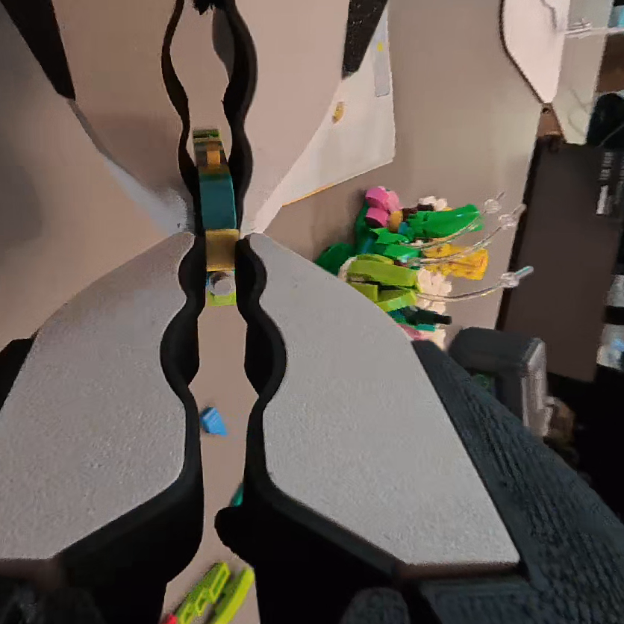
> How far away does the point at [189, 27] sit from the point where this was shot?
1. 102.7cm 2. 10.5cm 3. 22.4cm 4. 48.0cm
3
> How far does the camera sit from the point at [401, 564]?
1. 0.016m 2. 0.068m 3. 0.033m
2
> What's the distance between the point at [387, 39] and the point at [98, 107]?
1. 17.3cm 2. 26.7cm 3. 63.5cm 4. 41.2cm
2
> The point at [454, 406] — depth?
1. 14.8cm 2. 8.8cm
2
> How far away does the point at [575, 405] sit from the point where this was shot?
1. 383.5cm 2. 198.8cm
2
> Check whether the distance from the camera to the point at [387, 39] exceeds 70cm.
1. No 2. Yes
1
